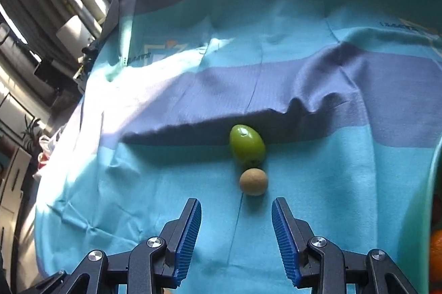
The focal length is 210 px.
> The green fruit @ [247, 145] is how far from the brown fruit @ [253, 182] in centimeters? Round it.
Best guess: 4 centimetres.
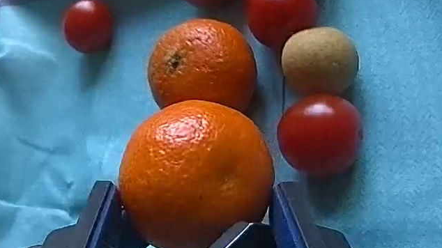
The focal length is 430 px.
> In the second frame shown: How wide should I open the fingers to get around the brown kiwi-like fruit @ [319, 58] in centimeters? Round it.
Close to 3 centimetres.
